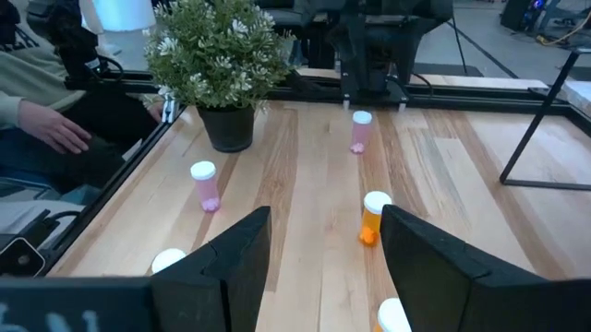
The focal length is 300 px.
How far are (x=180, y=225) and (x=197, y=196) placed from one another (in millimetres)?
49

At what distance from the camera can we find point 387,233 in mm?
97

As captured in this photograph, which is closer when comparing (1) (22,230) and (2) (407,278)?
(2) (407,278)

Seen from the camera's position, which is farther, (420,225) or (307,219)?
(307,219)

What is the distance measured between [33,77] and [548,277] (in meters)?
0.896

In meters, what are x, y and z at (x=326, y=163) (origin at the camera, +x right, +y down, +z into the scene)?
(0.038, -0.006, 0.443)

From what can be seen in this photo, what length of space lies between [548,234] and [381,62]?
1.171 ft

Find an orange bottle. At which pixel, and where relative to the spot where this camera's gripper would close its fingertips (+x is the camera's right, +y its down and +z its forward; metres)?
[371,219], offset (0.062, 0.034, 0.196)

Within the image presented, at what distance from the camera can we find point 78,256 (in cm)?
31.4

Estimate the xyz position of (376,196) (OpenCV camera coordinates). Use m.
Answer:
(0.076, 0.029, 0.302)

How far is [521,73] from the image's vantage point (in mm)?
2689

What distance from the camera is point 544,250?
32.6 centimetres

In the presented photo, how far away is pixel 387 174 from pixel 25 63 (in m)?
0.718

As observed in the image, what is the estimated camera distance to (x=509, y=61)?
9.675ft

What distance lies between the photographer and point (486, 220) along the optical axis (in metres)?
0.359

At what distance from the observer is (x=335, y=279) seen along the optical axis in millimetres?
297

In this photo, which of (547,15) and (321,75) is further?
(547,15)

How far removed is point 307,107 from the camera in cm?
58.1
